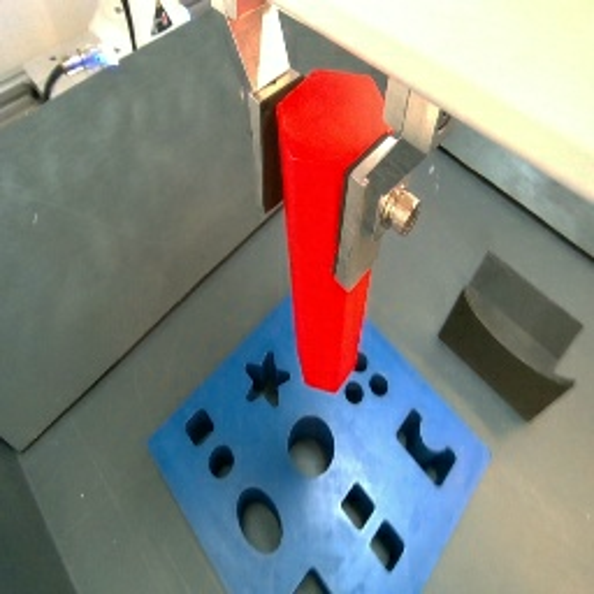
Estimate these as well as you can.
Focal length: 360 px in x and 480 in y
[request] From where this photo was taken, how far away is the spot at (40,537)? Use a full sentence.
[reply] From the lens, the spot at (40,537) is about 33.0 centimetres away.
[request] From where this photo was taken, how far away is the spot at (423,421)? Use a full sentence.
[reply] From the lens, the spot at (423,421) is about 35.0 centimetres away.
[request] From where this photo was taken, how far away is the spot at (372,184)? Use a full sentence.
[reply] From the lens, the spot at (372,184) is about 11.5 centimetres away.
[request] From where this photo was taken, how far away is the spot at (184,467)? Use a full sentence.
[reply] From the lens, the spot at (184,467) is about 32.4 centimetres away.
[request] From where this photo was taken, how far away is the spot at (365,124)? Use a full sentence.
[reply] From the lens, the spot at (365,124) is about 13.1 centimetres away.
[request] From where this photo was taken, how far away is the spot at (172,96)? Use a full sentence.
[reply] From the lens, the spot at (172,96) is about 43.0 centimetres away.
